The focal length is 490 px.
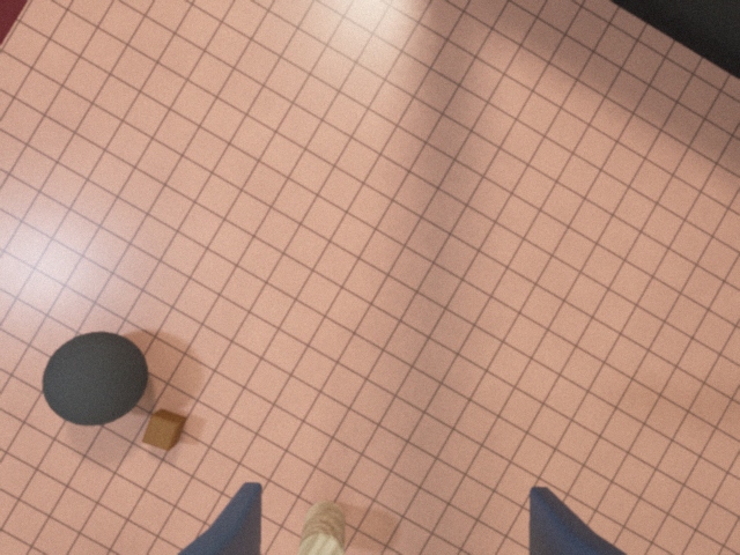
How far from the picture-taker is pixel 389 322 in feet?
1.292

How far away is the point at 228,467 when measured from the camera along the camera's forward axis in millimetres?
389

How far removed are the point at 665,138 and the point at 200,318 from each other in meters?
0.406

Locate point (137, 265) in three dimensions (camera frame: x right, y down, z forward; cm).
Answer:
(-18.4, -1.0, 38.7)

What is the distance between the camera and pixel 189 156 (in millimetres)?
389

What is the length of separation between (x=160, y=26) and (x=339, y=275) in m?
0.244

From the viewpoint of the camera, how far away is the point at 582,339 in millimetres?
399

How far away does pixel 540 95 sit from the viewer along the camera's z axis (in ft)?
1.310

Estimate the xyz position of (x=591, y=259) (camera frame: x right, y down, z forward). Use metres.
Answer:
(0.181, -0.015, 0.400)

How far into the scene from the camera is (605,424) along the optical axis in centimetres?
40.0

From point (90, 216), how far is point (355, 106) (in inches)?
8.95

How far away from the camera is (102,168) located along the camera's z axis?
0.386 m

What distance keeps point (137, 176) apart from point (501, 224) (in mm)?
294

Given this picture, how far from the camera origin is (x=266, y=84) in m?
0.391
